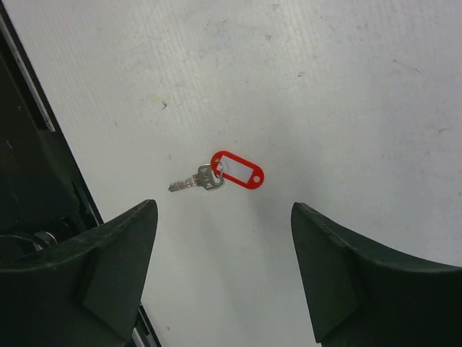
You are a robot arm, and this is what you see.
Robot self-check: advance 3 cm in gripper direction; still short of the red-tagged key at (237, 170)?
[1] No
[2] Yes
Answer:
2
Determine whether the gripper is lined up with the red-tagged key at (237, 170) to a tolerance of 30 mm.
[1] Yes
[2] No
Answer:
2
